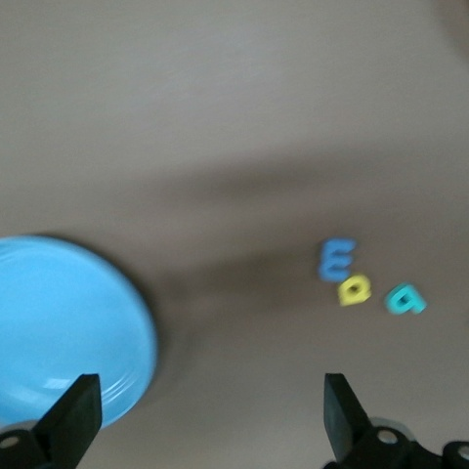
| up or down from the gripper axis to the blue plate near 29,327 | down |
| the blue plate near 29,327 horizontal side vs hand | left |
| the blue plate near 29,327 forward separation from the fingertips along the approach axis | 6.9 inches |
